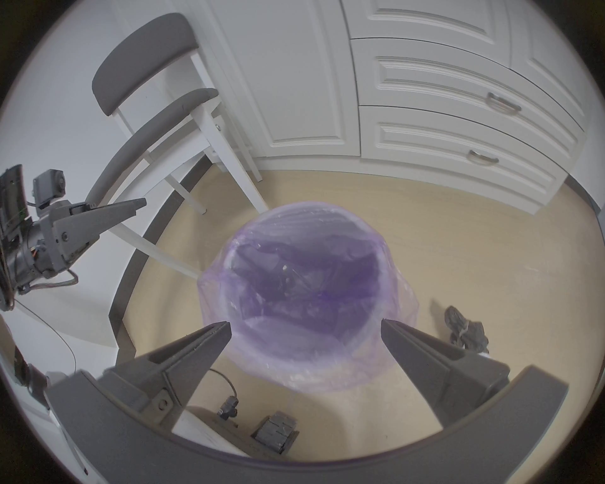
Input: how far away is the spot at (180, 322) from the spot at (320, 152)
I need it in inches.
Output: Straight line: 32.0 inches.
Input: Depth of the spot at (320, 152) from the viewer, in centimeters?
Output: I'd estimate 55.7 centimeters.
